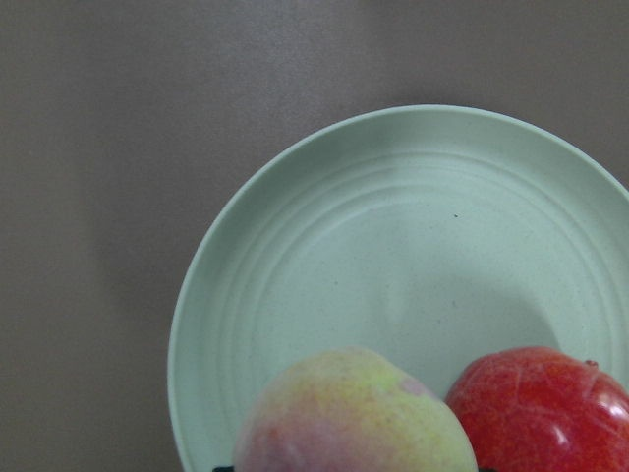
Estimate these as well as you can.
Work out how far pixel column 329, row 229 is from the camera's viewpoint. Tell me briefly. Answer: Somewhere near 0.220 m.
Pixel column 91, row 39 is how far from the camera? Tell me briefly. Answer: About 0.238 m.
I'd like the distance from the camera to pixel column 51, row 280. Tell me briefly. Answer: 0.227 m, roughly.
How far does pixel column 376, row 207 lie from the point of view of this shot? Tell me briefly. Answer: Maybe 0.222 m.
How far from the camera would you say pixel column 148, row 23 is? Answer in a sentence. Answer: It's 0.238 m away.
